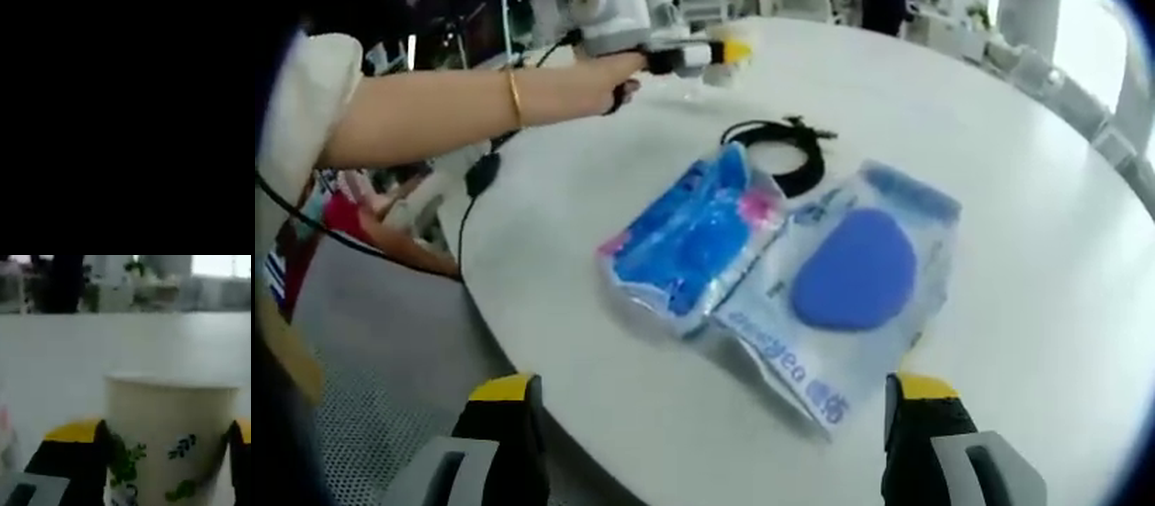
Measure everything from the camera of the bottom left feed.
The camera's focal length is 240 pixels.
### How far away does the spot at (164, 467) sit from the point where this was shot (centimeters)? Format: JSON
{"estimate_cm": 9.6}

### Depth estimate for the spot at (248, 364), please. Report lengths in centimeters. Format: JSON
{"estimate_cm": 41.9}

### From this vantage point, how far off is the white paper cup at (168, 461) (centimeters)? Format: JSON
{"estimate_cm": 9.5}

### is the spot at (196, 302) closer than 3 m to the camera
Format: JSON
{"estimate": true}

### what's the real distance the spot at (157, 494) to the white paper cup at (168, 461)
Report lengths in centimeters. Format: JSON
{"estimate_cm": 1.9}

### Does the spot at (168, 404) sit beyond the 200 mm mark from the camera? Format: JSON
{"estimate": false}

